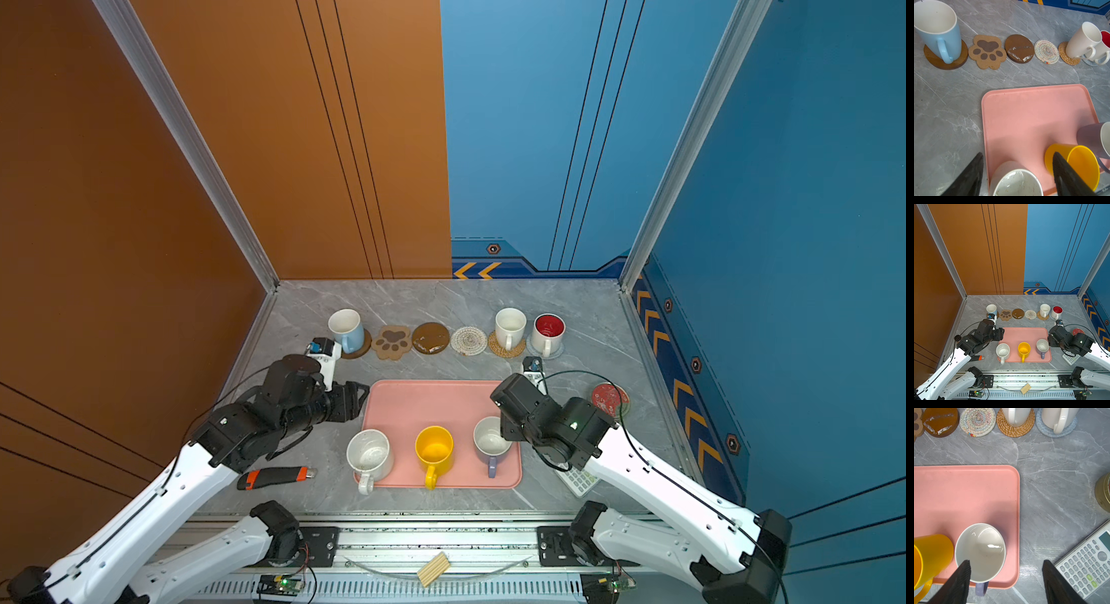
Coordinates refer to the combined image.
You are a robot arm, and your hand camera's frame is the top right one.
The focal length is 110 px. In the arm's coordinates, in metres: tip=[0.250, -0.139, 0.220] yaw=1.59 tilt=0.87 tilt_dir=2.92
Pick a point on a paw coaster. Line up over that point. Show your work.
Paw coaster: at (987, 51)
Going straight down, the gripper lands at: (994, 148)
Gap right in the picture ≈ -0.043 m
Gap up in the picture ≈ 0.266 m
Picture right, in the arm's axes = (cos(yaw), sin(yaw)) = (cos(1.59), sin(1.59)) = (-0.019, 1.000)
Picture up, in the arm's axes = (-sin(yaw), cos(yaw)) = (-1.000, -0.019)
Move = gap right × picture right + gap up × picture up = -0.043 × (-0.019, 1.000) + 0.266 × (-1.000, -0.019) = (-0.265, -0.048) m
Goal = tip + move = (0.250, -0.139) + (-0.265, -0.048) = (-0.015, -0.187) m
Distance to move = √((-0.265)² + (-0.048)²) = 0.269 m
Lined up already (within 0.02 m)? 0.269 ≥ 0.02, so no
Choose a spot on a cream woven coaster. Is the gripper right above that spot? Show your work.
Cream woven coaster: at (1046, 51)
Going straight down, the gripper lands at: (994, 148)
Gap right in the picture ≈ 0.171 m
Gap up in the picture ≈ 0.316 m
Picture right, in the arm's axes = (cos(yaw), sin(yaw)) = (cos(1.59), sin(1.59)) = (-0.019, 1.000)
Picture up, in the arm's axes = (-sin(yaw), cos(yaw)) = (-1.000, -0.019)
Move = gap right × picture right + gap up × picture up = 0.171 × (-0.019, 1.000) + 0.316 × (-1.000, -0.019) = (-0.319, 0.165) m
Goal = tip + move = (0.250, -0.139) + (-0.319, 0.165) = (-0.069, 0.026) m
Distance to move = √((-0.319)² + 0.165²) = 0.359 m
Lined up (within 0.02 m)? 0.359 ≥ 0.02, so no
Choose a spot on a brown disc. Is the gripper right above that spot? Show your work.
Brown disc: at (962, 56)
Going straight down, the gripper lands at: (994, 148)
Gap right in the picture ≈ -0.111 m
Gap up in the picture ≈ 0.230 m
Picture right, in the arm's axes = (cos(yaw), sin(yaw)) = (cos(1.59), sin(1.59)) = (-0.019, 1.000)
Picture up, in the arm's axes = (-sin(yaw), cos(yaw)) = (-1.000, -0.019)
Move = gap right × picture right + gap up × picture up = -0.111 × (-0.019, 1.000) + 0.230 × (-1.000, -0.019) = (-0.228, -0.115) m
Goal = tip + move = (0.250, -0.139) + (-0.228, -0.115) = (0.022, -0.254) m
Distance to move = √((-0.228)² + (-0.115)²) = 0.255 m
Lined up (within 0.02 m)? 0.255 ≥ 0.02, so no
